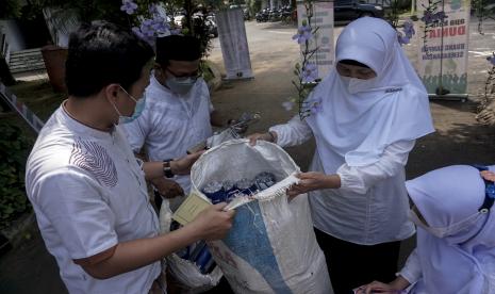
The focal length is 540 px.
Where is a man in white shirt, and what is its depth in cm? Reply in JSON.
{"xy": [175, 112], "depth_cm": 212.6}
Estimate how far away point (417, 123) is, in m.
1.782
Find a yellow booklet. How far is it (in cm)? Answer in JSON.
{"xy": [191, 208], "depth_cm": 155.9}
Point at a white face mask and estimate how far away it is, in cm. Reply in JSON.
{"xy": [358, 84], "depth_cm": 187.1}
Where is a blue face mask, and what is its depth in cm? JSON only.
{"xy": [136, 109], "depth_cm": 151.5}
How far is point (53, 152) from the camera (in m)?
1.340
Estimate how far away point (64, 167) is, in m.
1.307
